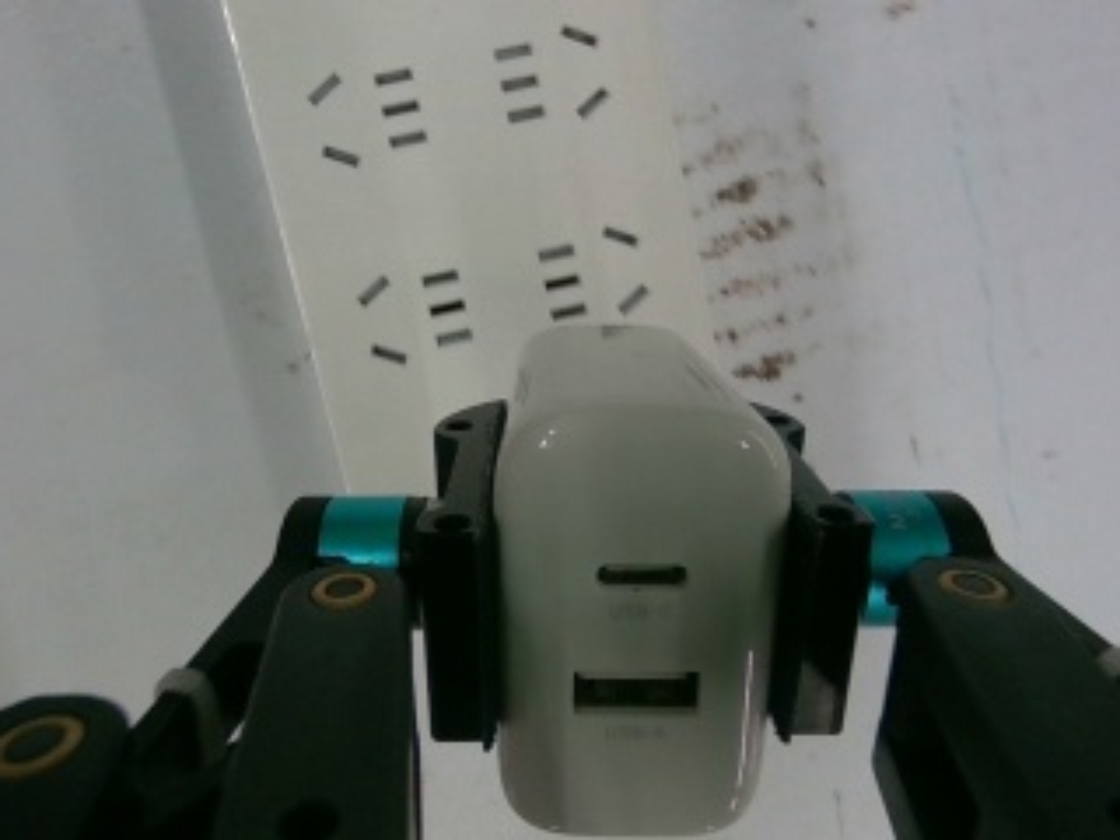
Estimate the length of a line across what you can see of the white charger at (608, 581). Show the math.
True size: about 2.9 cm
Edges: (502, 581), (775, 581)
Size in the image = 775 - 502 = 273 px
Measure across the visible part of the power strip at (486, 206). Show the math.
True size: about 8.4 cm
Edges: (288, 254), (676, 161)
Size in the image = sqrt((676 - 288)^2 + (254 - 161)^2) = 399 px
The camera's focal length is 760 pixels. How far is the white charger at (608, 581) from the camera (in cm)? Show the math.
Distance from the camera = focal length * true size / size in the image = 760 * 2.9 / 273 = 8.1 cm
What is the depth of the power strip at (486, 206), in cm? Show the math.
Distance from the camera = focal length * true size / size in the image = 760 * 8.4 / 399 = 16.0 cm
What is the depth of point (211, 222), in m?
0.18
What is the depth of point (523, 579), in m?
0.08
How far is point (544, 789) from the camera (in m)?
0.09
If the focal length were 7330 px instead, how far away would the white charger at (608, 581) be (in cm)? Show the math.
Distance from the camera = focal length * true size / size in the image = 7330 * 2.9 / 273 = 77.9 cm
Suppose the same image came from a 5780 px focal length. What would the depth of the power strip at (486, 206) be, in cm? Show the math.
Distance from the camera = focal length * true size / size in the image = 5780 * 8.4 / 399 = 121.7 cm
